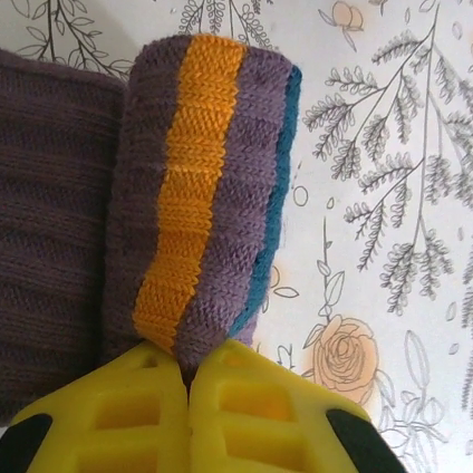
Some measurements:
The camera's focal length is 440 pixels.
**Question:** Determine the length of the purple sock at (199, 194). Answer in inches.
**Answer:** It's about 2.3in long.

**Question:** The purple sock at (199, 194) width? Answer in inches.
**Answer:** My estimate is 1.3in.

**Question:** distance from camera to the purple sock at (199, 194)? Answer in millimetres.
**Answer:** Somewhere near 80mm.

